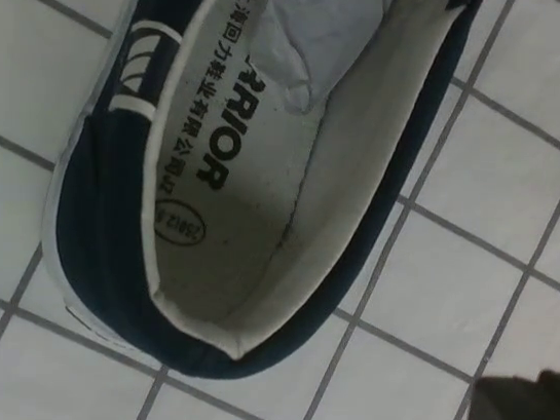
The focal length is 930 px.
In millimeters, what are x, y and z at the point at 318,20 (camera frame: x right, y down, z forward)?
(10, -49, 241)

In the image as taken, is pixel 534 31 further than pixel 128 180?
Yes

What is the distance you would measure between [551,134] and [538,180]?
0.049 feet

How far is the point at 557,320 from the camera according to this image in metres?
0.31

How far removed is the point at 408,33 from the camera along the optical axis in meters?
0.23

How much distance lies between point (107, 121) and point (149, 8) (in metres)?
0.03

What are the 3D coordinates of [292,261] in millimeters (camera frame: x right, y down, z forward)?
(3, 12, 225)

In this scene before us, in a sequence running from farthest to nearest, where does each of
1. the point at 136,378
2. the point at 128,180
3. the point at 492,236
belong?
the point at 492,236 > the point at 136,378 > the point at 128,180

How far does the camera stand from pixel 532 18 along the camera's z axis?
0.984 ft

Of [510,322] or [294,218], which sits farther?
[510,322]

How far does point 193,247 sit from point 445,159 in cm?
9.1

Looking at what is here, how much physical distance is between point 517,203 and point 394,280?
48 millimetres

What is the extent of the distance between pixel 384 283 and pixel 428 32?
0.09m

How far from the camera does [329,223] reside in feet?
0.73

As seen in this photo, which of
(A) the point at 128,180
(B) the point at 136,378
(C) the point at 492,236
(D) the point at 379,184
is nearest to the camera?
(A) the point at 128,180

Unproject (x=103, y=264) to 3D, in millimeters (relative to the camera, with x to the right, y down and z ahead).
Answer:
(-37, 11, 191)

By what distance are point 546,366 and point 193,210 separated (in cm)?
13.5

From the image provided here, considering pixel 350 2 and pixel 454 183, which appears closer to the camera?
pixel 350 2

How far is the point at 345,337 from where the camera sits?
283 millimetres

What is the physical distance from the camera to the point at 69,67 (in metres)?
0.25

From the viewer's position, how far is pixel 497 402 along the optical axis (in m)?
0.11

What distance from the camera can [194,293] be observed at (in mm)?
240

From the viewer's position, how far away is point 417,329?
0.29 metres
